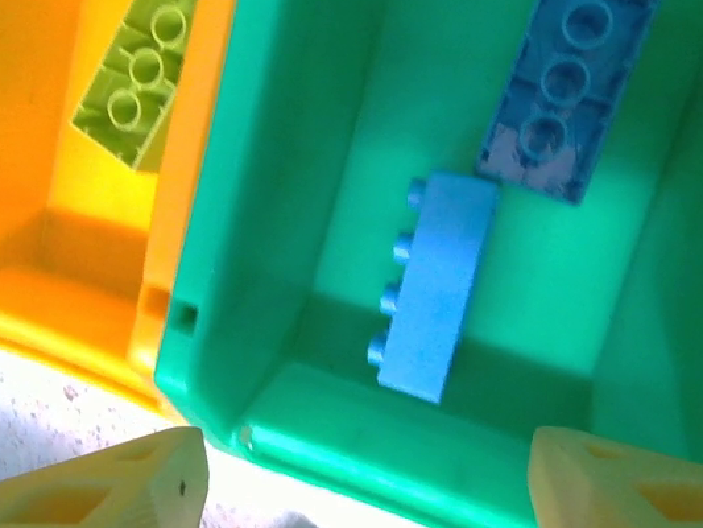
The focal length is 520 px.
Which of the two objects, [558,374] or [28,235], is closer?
[558,374]

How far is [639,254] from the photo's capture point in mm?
154

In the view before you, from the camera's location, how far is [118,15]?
0.197m

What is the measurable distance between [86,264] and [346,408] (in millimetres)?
125

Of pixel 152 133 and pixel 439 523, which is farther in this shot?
pixel 152 133

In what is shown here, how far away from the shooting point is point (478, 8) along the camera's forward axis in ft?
0.539

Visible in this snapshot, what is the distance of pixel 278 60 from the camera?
4.28 inches

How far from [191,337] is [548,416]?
12.1 cm

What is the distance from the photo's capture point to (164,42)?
170mm

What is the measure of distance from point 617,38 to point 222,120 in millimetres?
109

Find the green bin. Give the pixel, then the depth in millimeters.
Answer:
(292, 136), 128 millimeters

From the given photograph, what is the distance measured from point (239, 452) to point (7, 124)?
0.477ft

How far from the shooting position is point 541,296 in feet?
0.554

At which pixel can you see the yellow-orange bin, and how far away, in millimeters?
(15, 136), 192 millimeters

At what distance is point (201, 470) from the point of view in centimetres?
9.0

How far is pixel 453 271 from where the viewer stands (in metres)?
0.145

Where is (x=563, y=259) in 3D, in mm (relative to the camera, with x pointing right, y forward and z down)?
(69, 166, -2)

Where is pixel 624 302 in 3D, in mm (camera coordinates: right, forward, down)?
(83, 155, 12)

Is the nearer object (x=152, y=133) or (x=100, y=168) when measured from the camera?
(x=152, y=133)
